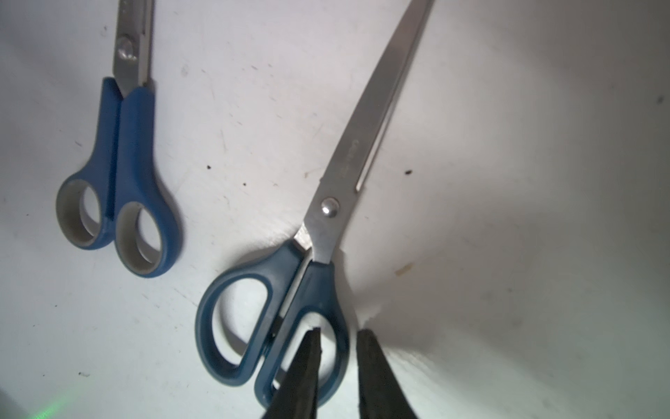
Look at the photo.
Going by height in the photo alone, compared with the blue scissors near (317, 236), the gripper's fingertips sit lower.
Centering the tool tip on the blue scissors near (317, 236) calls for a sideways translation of 7 millimetres left.
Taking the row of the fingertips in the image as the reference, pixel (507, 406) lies below it.
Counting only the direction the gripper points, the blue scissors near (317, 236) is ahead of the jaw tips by 14 millimetres.
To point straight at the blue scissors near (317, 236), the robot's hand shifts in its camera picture up.
